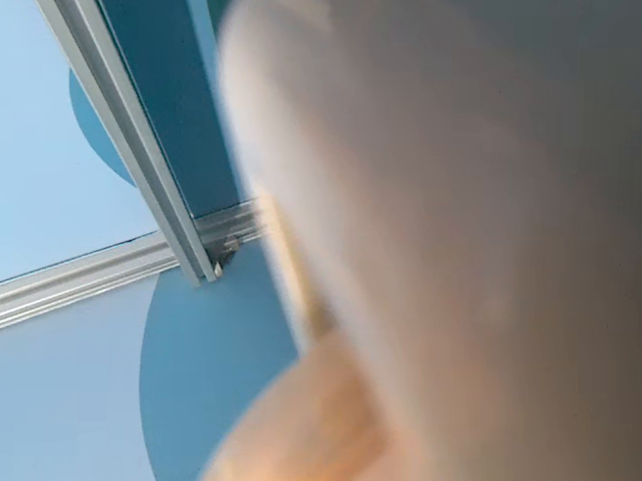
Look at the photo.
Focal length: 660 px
[request] the depth at point (52, 257)? Answer in cm.
[reply] About 90.7 cm.
[request] Could you check if point (120, 335) is closer to the camera than 120 cm? Answer yes or no.
[reply] Yes.
[request] what is distance between point (120, 335) and point (125, 185)
Answer in cm.
[reply] About 17.7 cm.
[request] point (27, 142) further from lens than point (117, 239)
Answer yes or no.
[reply] No.
[request] How far is point (19, 242) from where the picture was taken? Answer in cm.
[reply] About 86.5 cm.
[request] What's the camera's distance to point (125, 185)? Answer in cm.
[reply] About 83.7 cm.
[request] Judging from the image, how far is point (52, 257) from point (117, 239)? Answer in cm.
[reply] About 7.0 cm.
